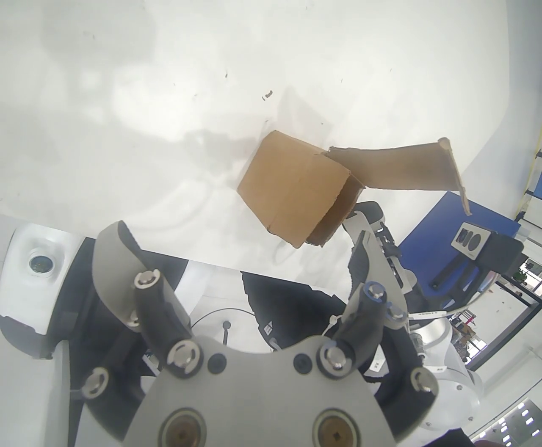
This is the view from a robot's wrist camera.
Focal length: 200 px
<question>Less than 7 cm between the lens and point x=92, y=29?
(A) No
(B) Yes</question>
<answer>A</answer>
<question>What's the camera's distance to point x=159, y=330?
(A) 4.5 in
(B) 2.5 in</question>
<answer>B</answer>
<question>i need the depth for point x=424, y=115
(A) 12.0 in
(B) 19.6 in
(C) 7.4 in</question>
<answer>A</answer>
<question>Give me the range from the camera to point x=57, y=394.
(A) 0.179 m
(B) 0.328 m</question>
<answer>B</answer>
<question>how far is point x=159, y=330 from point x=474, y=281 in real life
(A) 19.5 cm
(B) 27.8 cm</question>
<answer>B</answer>
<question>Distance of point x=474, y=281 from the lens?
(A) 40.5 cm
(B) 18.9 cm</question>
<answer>B</answer>
